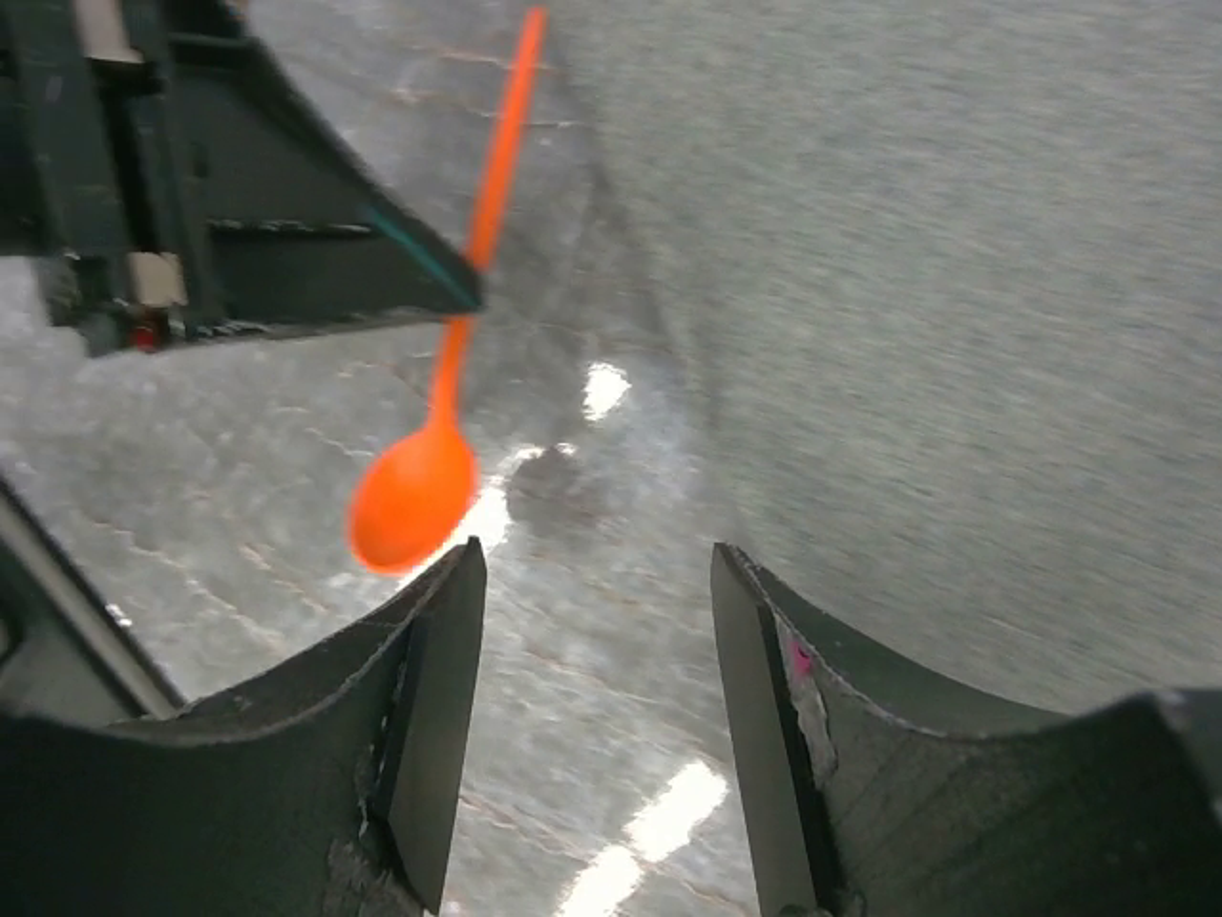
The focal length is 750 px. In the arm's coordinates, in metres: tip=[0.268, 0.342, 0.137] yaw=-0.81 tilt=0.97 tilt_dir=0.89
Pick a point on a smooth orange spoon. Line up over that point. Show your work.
Smooth orange spoon: at (413, 495)
Spot straight below the gripper: (666, 549)
Error right in the picture ≈ -0.065 m
Error up in the picture ≈ 0.018 m
Picture right, in the arm's axes = (cos(yaw), sin(yaw)) = (cos(-0.81), sin(-0.81)) = (0.689, -0.724)
Picture up, in the arm's axes = (-sin(yaw), cos(yaw)) = (0.724, 0.689)
Move = error right × picture right + error up × picture up = -0.065 × (0.689, -0.724) + 0.018 × (0.724, 0.689) = (-0.032, 0.059) m
New position = tip + move = (0.268, 0.342) + (-0.032, 0.059) = (0.236, 0.401) m
Distance to move = √((-0.032)² + 0.059²) = 0.067 m
Lined up before the move (within 0.02 m)? 0.067 ≥ 0.02, so no
